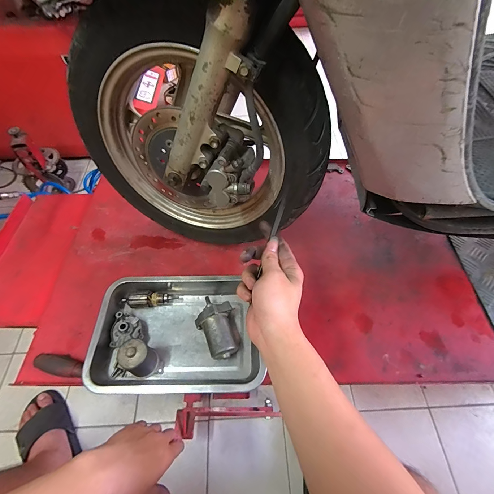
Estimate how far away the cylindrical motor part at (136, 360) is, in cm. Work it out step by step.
Endpoints: (116, 359), (160, 359)
Physical size ≈ 7.8 cm
Size in the image = 160 - 116 = 44 px
Focal length ≈ 280 px
Depth = focal length × physical size / size in the image = 280 × 7.8 / 44 = 49.6 cm
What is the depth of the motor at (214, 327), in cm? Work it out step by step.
Endpoints: (207, 296), (218, 359)
Physical size ≈ 12.3 cm
Size in the image = √((218 - 207)² + (359 - 296)²) = 64 px
Depth = focal length × physical size / size in the image = 280 × 12.3 / 64 = 53.8 cm
